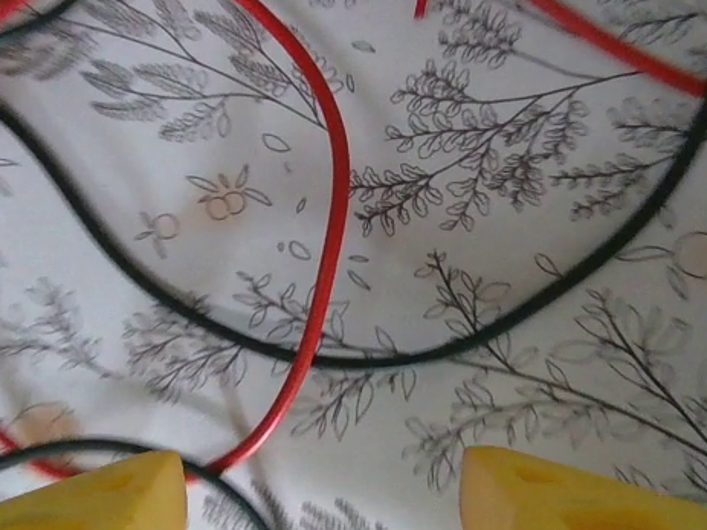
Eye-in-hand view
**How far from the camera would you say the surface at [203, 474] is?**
12.8 cm

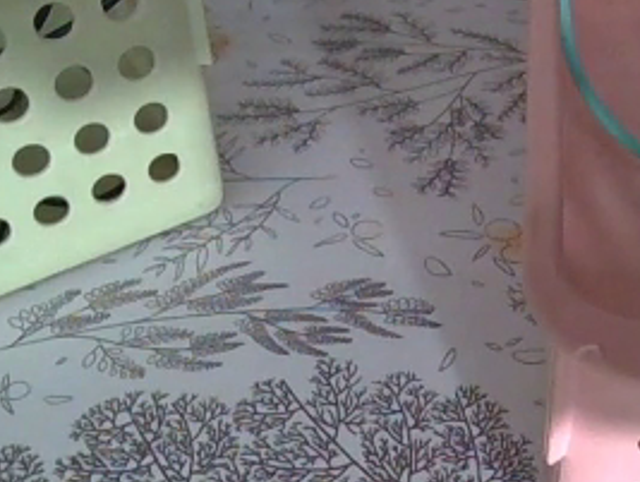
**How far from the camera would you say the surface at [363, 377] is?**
22.1 cm

